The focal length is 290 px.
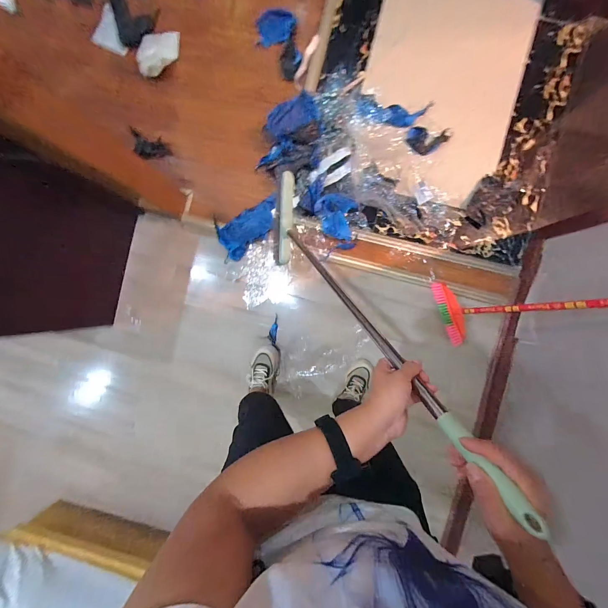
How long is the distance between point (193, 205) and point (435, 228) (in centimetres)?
97.1

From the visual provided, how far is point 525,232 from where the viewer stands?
43.68 inches

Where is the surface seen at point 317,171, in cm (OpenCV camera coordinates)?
(5.0, -50.7, 112.2)

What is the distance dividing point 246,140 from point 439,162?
0.78m

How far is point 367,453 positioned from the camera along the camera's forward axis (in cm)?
33.7

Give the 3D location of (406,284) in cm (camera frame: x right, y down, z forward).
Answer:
(40.8, -7.6, 117.2)

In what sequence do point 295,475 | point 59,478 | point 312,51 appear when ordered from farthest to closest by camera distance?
point 59,478 > point 312,51 > point 295,475

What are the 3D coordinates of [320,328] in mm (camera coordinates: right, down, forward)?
(67, 95, 1165)

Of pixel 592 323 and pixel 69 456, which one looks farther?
pixel 69 456

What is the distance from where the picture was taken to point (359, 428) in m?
0.34

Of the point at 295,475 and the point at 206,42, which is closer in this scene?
the point at 295,475

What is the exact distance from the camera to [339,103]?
45.31 inches

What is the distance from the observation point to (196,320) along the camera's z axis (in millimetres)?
1218

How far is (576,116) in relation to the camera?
4.100ft

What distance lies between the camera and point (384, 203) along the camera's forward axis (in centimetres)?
113.6

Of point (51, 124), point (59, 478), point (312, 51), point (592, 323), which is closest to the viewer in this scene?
point (592, 323)

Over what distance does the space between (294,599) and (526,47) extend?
1697 millimetres

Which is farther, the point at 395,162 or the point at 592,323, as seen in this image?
the point at 395,162

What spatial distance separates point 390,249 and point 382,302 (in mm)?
216

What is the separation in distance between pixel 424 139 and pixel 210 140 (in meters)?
0.85

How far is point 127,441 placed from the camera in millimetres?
1220

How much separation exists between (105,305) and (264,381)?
1.25 m

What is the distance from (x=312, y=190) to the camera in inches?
44.32
